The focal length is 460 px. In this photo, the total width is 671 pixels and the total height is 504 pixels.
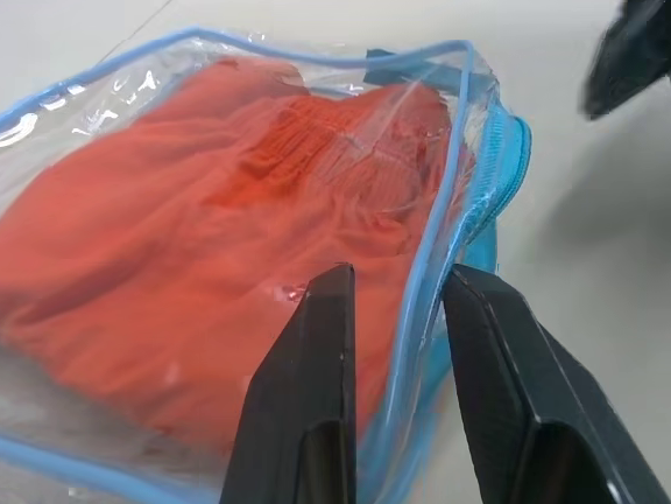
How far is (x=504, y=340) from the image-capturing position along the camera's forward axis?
67 mm

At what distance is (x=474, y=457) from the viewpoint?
0.074 meters

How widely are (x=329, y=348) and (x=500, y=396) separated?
0.025m

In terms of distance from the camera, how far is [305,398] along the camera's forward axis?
0.062 meters

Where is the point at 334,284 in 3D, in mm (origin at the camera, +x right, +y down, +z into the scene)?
(0, 6, 83)

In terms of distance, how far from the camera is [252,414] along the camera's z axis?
0.206 ft

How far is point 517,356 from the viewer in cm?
6.4

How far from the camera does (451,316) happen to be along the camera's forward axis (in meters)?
0.085

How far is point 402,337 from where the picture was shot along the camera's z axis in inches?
3.64

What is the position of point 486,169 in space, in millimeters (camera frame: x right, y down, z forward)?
(38, -21, 113)

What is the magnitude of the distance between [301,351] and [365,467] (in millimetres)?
34

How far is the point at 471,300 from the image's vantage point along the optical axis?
0.255 ft

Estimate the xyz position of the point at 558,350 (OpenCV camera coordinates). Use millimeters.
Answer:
(33, 14, 66)

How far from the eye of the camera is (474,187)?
4.33 inches
